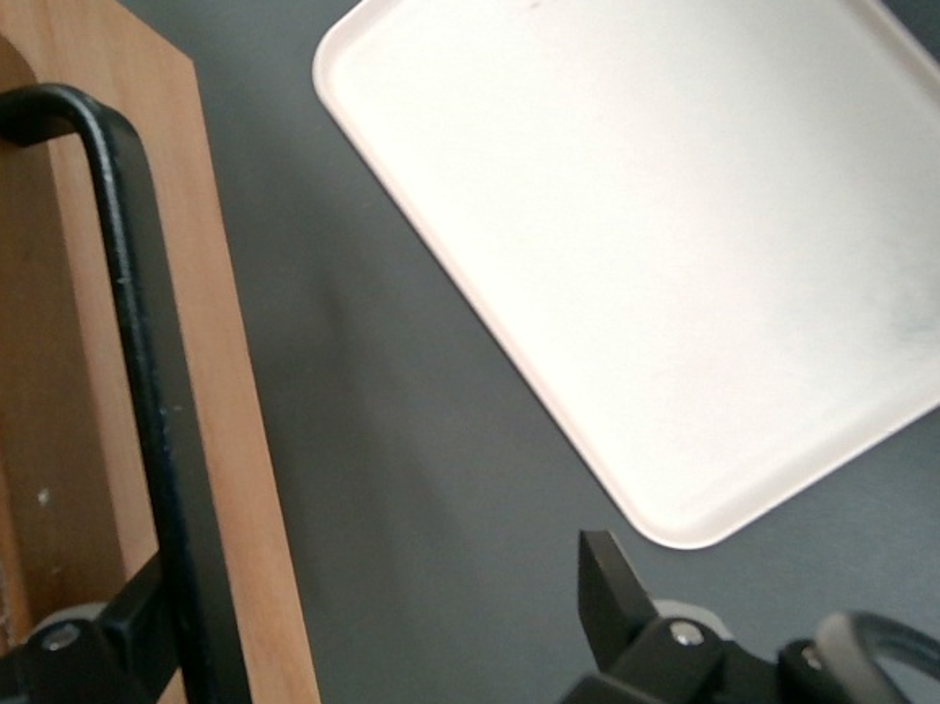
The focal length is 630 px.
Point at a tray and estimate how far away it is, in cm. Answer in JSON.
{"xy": [659, 147], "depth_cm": 34.3}
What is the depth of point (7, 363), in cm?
13.4
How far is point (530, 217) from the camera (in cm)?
35.9
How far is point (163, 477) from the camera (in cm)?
11.9
